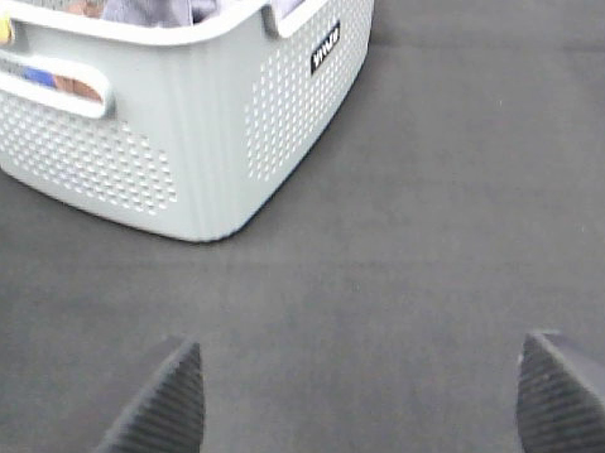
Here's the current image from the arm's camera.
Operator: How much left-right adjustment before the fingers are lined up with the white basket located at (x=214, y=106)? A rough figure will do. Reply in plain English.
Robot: Just about 9 cm left.
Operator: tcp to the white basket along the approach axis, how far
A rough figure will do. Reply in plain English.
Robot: That'd be 29 cm.
